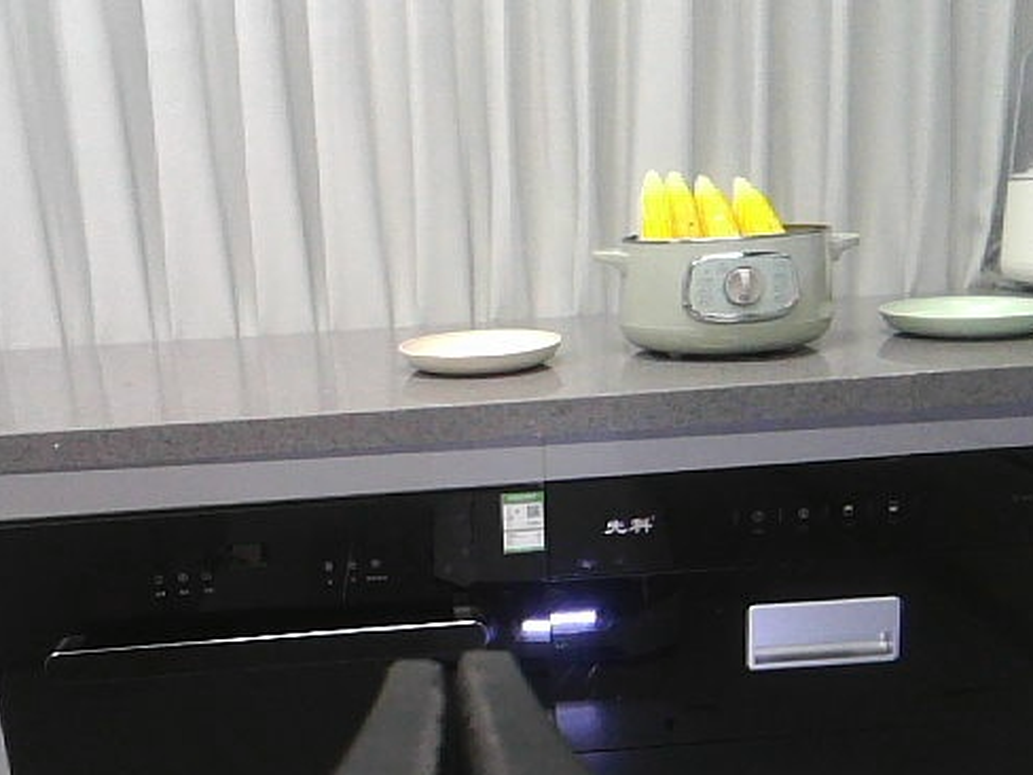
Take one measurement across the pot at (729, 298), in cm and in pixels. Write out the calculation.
True size ≈ 12.3 cm
Opposite edges: (725, 239), (734, 353)
Size in the image = √((734 − 725)² + (353 − 239)²) = 114 px
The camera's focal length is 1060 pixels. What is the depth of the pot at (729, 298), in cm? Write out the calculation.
Depth = focal length × true size ÷ size in the image = 1060 × 12.3 ÷ 114 = 114.4 cm
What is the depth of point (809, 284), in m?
1.148
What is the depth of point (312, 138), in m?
1.600
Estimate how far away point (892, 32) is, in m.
1.582
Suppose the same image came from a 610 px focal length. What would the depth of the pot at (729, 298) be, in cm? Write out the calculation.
Depth = focal length × true size ÷ size in the image = 610 × 12.3 ÷ 114 = 65.8 cm
